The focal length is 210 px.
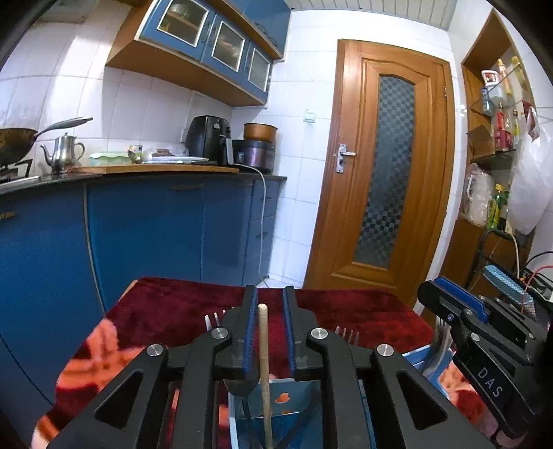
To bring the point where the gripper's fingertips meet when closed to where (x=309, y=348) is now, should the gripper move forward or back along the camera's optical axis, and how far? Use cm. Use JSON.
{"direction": "back", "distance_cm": 5.7}

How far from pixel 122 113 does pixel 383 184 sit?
1490mm

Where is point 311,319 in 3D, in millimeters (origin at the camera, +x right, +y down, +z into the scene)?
(18, 37, 90)

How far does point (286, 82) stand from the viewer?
1.25m

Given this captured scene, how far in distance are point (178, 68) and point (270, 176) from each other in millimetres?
819

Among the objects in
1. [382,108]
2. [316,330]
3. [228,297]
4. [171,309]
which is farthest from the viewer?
[382,108]

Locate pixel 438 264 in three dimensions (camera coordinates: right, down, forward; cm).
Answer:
(108.2, 17.8, 106.7)

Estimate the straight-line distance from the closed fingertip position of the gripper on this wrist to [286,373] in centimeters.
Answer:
15.6

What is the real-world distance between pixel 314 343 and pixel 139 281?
0.37 meters

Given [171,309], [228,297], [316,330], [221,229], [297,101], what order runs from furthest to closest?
[297,101]
[221,229]
[228,297]
[171,309]
[316,330]

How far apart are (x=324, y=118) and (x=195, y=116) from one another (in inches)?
33.02

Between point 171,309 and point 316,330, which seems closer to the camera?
point 316,330

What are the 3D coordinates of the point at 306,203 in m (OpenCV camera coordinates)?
(0.236, -0.223, 1.420)

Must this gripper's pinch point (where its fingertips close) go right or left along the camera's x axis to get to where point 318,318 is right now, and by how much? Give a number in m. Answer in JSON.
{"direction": "right", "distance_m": 0.077}

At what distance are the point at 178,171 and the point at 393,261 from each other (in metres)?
1.30

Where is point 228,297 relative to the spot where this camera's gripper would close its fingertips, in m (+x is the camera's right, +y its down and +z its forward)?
(-0.074, 0.070, 0.221)

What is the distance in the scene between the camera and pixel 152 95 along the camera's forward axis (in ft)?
2.71

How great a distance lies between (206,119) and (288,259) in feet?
3.59

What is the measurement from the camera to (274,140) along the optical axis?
1307mm

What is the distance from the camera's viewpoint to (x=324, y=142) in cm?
127.1

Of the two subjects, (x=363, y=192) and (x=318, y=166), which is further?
(x=318, y=166)

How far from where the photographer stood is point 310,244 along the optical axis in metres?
1.47

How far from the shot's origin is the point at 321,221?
1.32 metres

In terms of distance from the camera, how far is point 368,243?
1256mm

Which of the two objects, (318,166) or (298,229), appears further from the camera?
(298,229)

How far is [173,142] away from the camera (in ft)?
3.54

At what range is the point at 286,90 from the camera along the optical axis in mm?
1271
